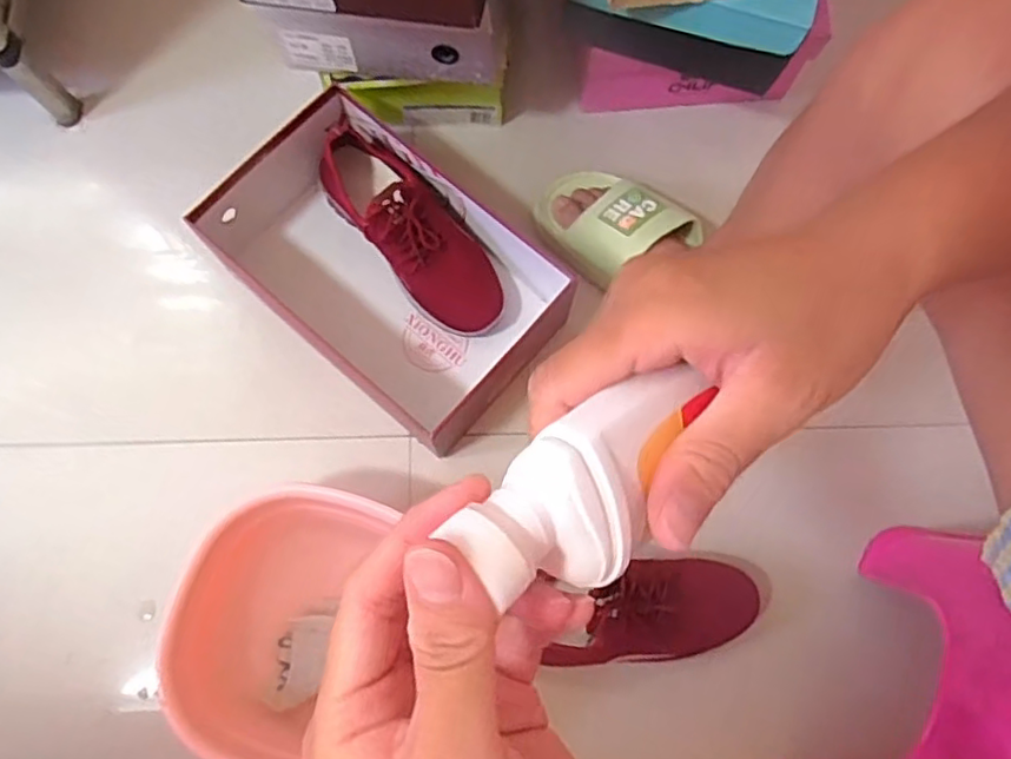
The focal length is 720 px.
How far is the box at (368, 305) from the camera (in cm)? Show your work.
Opposite edges: (257, 149), (517, 377)
Physical span ≈ 35.3 cm
Apparent span = √((517 − 257)² + (377 − 149)²) = 346 px
Distance = focal length × physical span / apparent span = 720 × 35.3 / 346 = 73.5 cm
